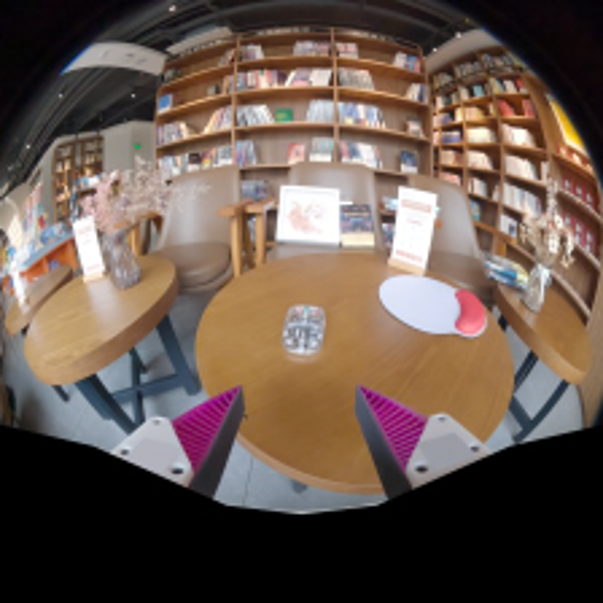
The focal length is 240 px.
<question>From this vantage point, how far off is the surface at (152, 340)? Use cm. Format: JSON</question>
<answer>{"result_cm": 109.0}</answer>
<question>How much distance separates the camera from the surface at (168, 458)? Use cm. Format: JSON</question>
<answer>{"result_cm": 6.4}</answer>
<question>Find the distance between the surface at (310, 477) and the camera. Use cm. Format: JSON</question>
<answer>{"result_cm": 17.9}</answer>
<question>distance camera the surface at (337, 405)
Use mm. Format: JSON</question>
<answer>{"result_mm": 256}</answer>
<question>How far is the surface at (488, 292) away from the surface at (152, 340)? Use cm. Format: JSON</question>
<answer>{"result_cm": 165.1}</answer>
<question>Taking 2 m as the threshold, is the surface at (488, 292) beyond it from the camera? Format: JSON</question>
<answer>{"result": false}</answer>
